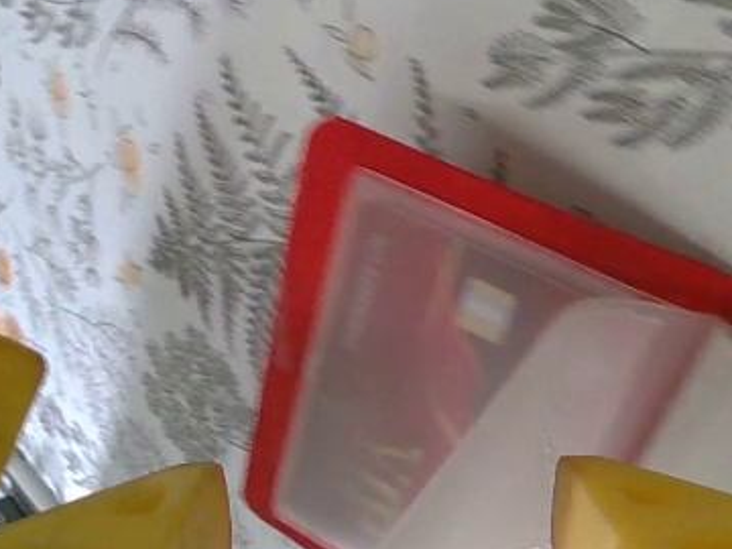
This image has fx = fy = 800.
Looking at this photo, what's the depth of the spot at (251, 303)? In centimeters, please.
23.1 centimeters
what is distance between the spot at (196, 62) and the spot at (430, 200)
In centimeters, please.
11.8 centimeters
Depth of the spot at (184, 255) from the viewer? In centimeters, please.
25.4 centimeters
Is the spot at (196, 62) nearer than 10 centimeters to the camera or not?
Nope
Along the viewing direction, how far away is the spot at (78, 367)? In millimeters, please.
348 millimeters
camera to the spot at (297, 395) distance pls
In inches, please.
6.8 inches
